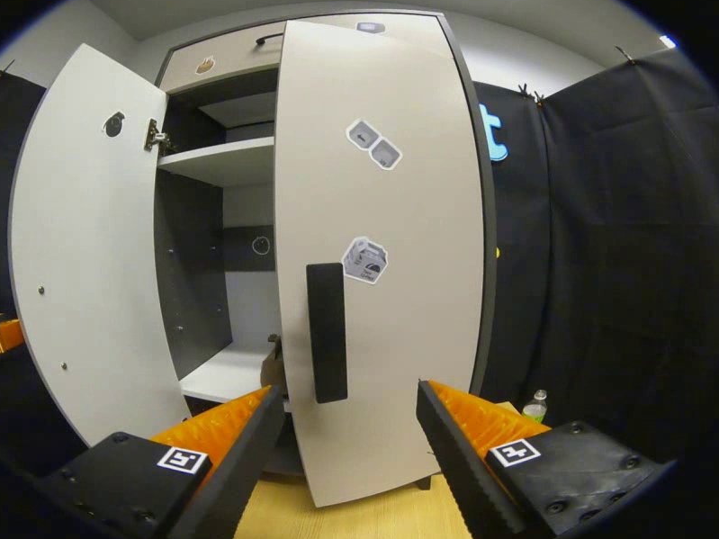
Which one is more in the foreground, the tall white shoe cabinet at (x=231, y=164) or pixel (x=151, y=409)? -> Pixel (x=151, y=409).
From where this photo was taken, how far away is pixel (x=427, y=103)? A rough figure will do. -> 32 centimeters.
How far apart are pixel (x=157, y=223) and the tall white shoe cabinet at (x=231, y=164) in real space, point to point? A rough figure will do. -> 18 centimeters.
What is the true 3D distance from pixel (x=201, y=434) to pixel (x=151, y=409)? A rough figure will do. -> 40 centimeters.
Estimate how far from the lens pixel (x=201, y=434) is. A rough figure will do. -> 8 centimeters.
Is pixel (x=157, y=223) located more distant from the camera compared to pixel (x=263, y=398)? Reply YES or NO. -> YES.
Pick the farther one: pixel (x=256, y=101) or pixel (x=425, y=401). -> Pixel (x=256, y=101).
